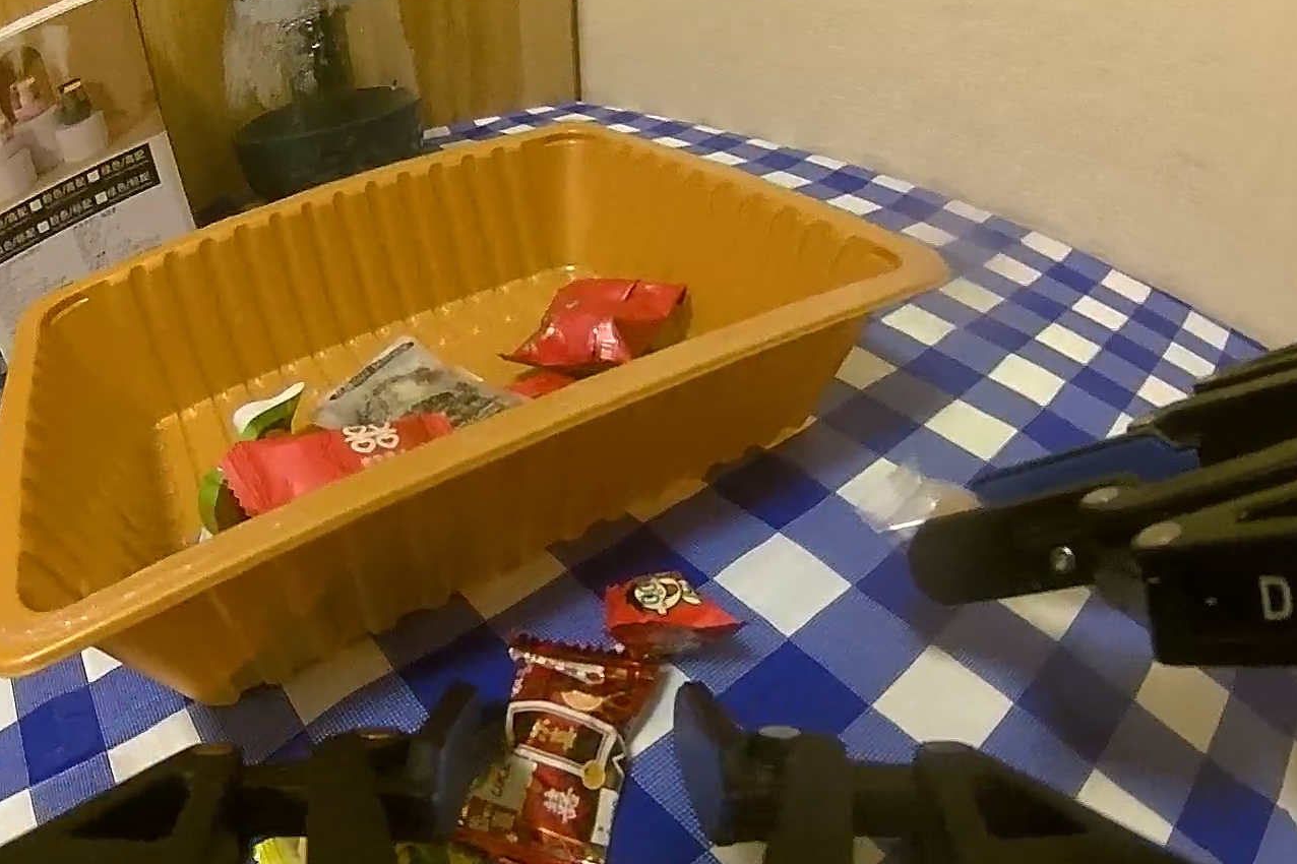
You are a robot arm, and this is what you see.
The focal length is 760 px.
Question: Looking at a transparency of this image from the side where it reads correctly, is the orange plastic tray at (450, 250) to the left or right?
a) left b) right
Answer: a) left

Question: Should the camera pan left to bring the orange plastic tray at (450, 250) to the centre of the shot?
a) no b) yes
Answer: b) yes

Question: Would the dark red candy packet at (654, 612) fit inside a box that only just holds the orange plastic tray at (450, 250)?
a) no b) yes
Answer: b) yes

